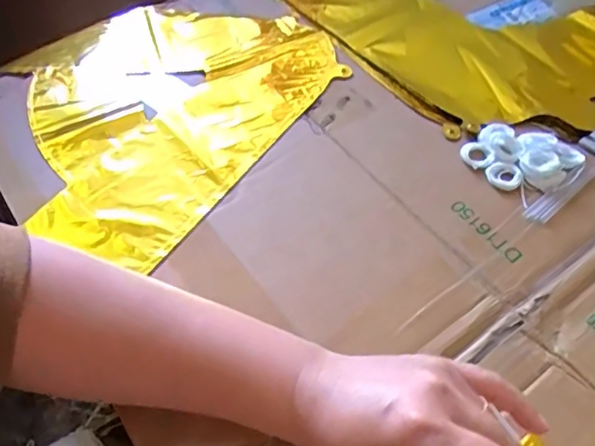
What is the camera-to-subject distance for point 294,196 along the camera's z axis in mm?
419

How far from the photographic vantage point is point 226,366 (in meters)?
0.269

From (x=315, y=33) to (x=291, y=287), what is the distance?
0.974ft

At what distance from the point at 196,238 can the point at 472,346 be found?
0.210m

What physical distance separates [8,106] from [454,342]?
0.444m

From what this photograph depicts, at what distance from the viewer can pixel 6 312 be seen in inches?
9.90

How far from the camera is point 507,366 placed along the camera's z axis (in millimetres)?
342

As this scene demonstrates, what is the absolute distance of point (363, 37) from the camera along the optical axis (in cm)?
55.3

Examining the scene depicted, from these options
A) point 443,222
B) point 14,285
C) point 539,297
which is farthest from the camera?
point 443,222

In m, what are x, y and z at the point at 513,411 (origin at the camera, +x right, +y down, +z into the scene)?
(0.112, 0.098, 0.278)

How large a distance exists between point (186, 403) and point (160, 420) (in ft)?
0.133

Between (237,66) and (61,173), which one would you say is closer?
(61,173)

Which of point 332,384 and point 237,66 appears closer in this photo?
point 332,384

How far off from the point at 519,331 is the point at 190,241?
0.788ft

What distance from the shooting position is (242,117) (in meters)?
0.480

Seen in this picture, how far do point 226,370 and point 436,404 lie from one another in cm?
10.4

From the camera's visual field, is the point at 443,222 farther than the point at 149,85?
No

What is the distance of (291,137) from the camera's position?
1.523 feet

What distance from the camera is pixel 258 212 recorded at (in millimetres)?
414

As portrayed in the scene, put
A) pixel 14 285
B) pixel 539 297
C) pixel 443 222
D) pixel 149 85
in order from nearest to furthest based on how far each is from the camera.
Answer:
pixel 14 285, pixel 539 297, pixel 443 222, pixel 149 85

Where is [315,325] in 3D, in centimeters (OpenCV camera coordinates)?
(1.2, 6.8, 35.3)

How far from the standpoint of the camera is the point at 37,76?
1.678 ft

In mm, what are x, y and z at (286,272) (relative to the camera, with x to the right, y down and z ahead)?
(-8, 35, 377)
